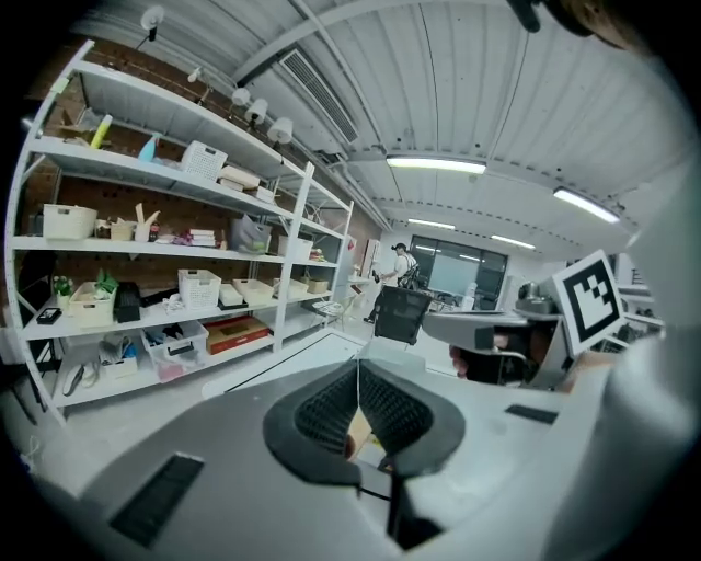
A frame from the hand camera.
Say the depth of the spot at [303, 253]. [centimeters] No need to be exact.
181cm

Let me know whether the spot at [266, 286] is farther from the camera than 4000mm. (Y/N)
N

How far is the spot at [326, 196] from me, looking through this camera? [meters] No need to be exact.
1.94m

